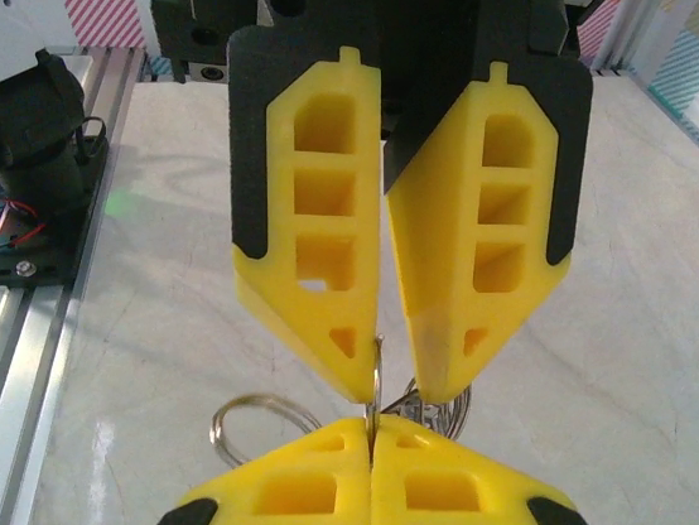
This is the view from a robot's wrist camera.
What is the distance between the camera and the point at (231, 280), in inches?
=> 17.0
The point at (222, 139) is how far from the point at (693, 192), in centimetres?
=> 54.4
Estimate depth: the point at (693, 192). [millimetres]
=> 557
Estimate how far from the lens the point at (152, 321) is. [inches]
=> 15.8
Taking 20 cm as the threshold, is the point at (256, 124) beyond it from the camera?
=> No
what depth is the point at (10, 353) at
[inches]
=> 14.8
